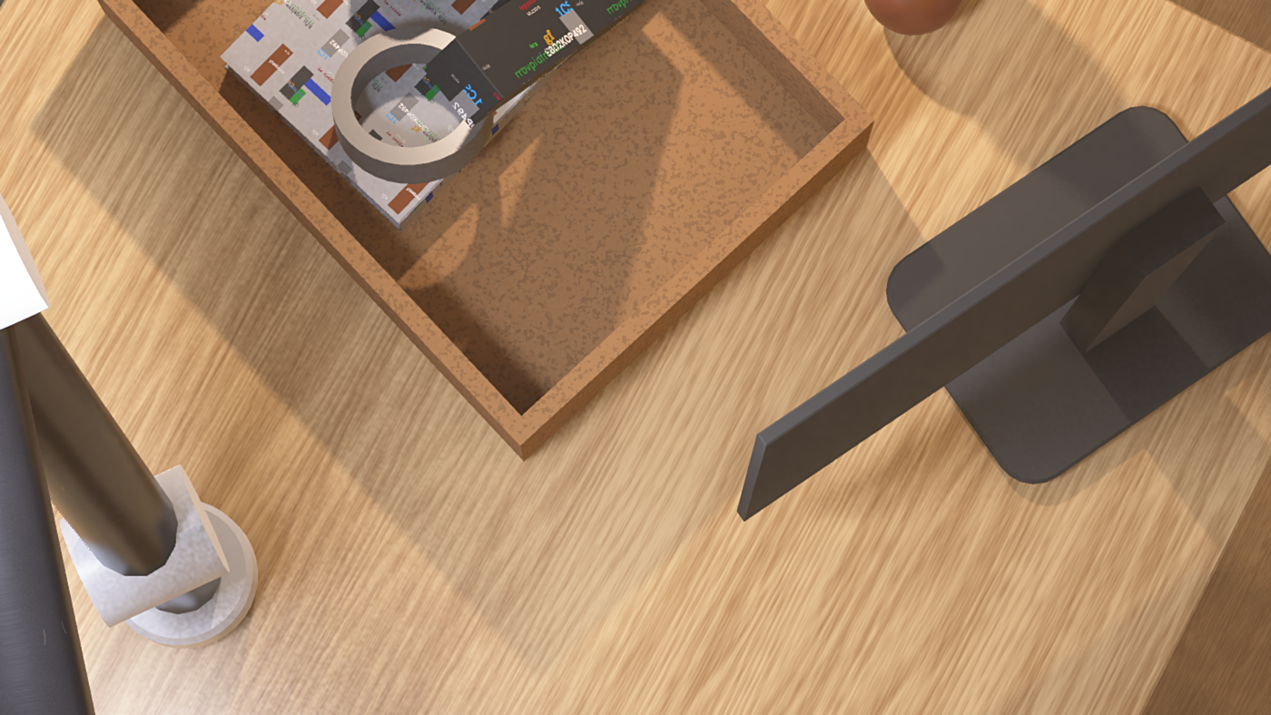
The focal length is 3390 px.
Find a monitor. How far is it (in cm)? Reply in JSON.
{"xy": [1084, 340], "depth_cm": 211.9}
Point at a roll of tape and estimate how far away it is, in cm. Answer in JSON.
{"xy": [384, 154], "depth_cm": 210.0}
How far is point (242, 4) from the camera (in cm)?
219.5
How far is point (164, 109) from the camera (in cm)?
218.7
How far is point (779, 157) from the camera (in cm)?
217.9
